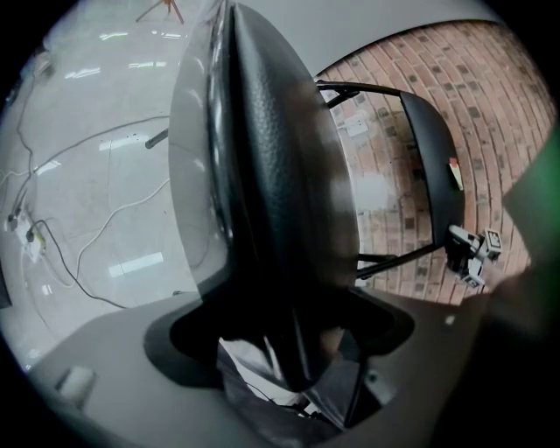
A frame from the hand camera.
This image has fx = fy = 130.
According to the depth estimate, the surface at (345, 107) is 435 mm from the camera.
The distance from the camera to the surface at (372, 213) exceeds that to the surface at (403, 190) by 110 mm.
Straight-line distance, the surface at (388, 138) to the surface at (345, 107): 241 mm.
